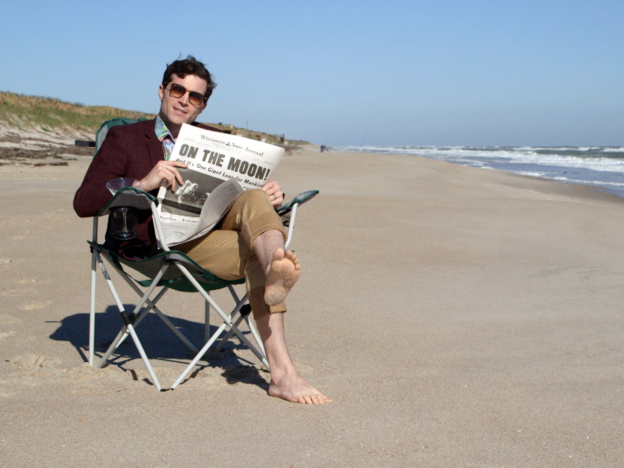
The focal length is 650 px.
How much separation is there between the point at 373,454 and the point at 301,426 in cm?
32

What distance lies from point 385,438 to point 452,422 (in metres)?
0.30

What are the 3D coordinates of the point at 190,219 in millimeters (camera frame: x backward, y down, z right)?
(-2850, -63, -523)

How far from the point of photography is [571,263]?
538 centimetres

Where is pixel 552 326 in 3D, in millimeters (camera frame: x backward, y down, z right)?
(-3677, 529, 1379)

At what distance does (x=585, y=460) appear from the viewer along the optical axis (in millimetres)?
2069

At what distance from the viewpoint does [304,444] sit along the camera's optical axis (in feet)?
7.14

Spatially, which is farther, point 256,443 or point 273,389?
point 273,389

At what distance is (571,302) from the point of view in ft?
13.7

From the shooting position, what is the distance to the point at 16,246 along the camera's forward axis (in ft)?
17.2

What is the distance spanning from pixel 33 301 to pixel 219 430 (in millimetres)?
2126

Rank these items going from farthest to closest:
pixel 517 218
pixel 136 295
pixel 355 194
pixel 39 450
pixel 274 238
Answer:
pixel 355 194
pixel 517 218
pixel 136 295
pixel 274 238
pixel 39 450

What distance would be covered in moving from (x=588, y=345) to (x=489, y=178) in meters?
15.3

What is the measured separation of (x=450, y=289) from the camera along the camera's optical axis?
4565 millimetres

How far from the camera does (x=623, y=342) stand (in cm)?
337

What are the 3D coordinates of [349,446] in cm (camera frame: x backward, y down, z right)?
(-217, 71, 13)

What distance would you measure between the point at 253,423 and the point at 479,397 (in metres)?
0.93

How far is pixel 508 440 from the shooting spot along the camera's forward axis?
2212 mm

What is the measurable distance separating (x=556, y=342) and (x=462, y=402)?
3.56 feet

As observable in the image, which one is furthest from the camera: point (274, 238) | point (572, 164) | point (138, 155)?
point (572, 164)

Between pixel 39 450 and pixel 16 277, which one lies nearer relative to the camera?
pixel 39 450

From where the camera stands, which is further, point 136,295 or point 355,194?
point 355,194

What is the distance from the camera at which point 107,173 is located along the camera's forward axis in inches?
114
